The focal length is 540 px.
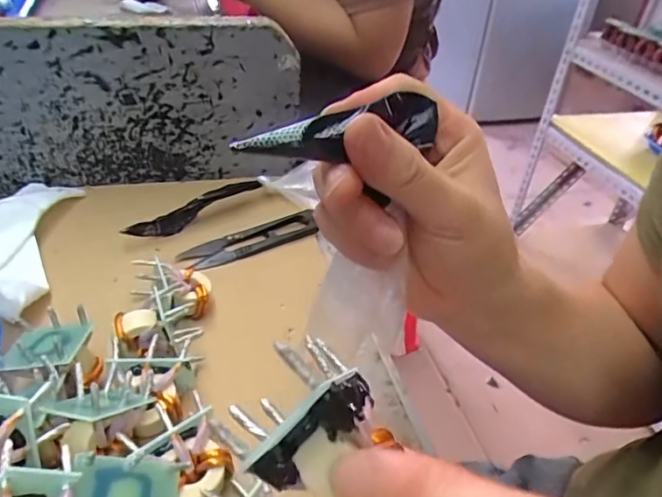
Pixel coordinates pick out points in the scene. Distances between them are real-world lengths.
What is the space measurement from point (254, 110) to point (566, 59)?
3.476 ft

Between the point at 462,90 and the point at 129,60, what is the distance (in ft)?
6.581

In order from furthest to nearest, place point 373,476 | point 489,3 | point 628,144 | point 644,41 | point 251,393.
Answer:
point 489,3 → point 628,144 → point 644,41 → point 251,393 → point 373,476

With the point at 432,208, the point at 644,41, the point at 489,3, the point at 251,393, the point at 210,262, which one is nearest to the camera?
the point at 432,208

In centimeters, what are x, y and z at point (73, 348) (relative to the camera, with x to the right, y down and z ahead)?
(-11.8, 4.6, 24.5)

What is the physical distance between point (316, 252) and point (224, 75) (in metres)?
0.146

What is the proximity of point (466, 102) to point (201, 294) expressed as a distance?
2.121 m

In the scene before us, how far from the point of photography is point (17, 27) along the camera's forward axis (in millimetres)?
335

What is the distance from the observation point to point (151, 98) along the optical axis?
1.265 feet

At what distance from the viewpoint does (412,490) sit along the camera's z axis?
0.306 ft

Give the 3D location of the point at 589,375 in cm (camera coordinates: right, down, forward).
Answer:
(13.7, 6.7, 28.4)

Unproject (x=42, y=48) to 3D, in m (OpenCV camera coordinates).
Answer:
(-0.186, -0.129, 0.345)

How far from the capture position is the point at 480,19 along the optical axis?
2.047m

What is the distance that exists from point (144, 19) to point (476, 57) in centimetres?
163.0

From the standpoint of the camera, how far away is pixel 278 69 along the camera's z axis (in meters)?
0.396

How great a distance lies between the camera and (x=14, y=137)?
1.232ft

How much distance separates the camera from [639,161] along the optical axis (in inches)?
47.54

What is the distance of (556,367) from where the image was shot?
0.895ft

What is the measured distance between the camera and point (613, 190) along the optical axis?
1807 mm

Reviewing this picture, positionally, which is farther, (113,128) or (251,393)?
(113,128)

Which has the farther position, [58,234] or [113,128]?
[113,128]

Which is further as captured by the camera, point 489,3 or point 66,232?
point 489,3

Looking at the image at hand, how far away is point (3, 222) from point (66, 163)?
0.077 metres
